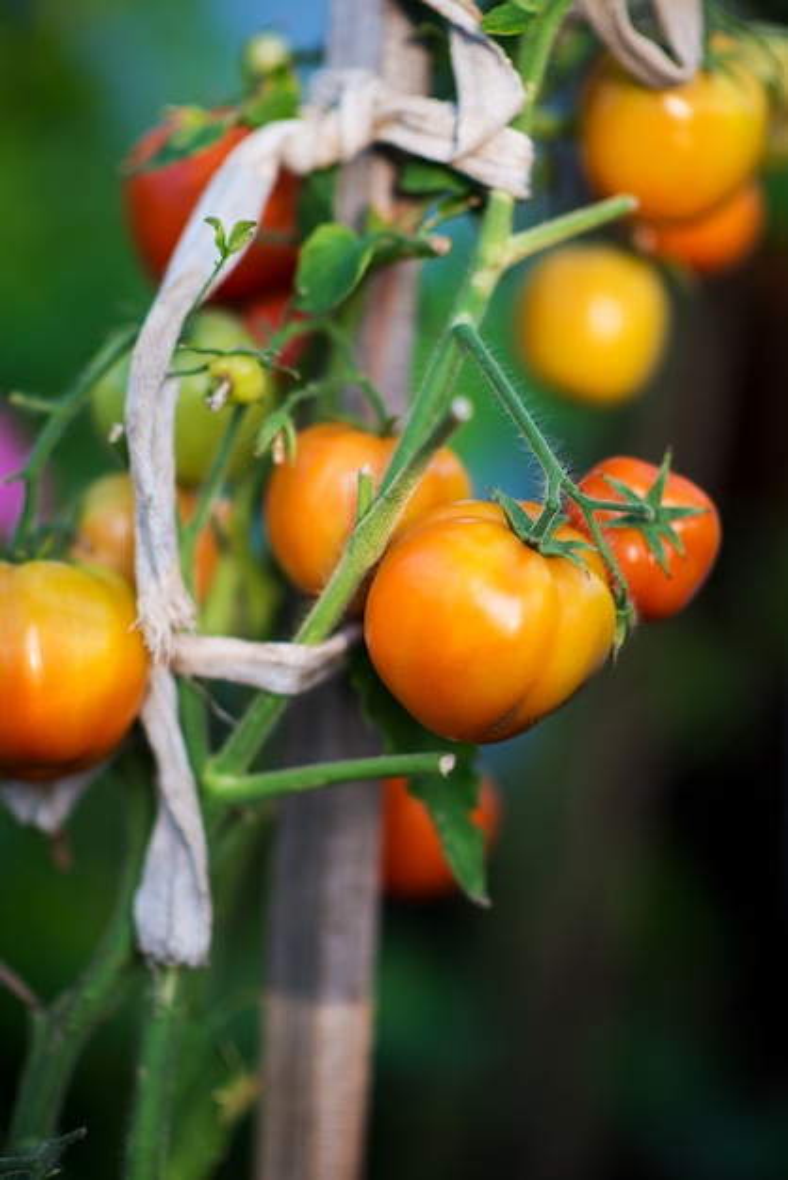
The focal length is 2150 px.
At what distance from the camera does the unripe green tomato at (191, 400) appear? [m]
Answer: 0.578m, roughly.
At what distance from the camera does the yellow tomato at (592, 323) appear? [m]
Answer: 0.721m, roughly.
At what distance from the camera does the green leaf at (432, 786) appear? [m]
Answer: 0.557m, roughly.
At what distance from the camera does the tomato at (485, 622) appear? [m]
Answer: 0.484m, roughly.
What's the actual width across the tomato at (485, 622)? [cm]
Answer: 5.6cm
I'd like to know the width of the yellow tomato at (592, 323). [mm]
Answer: Approximately 54mm.
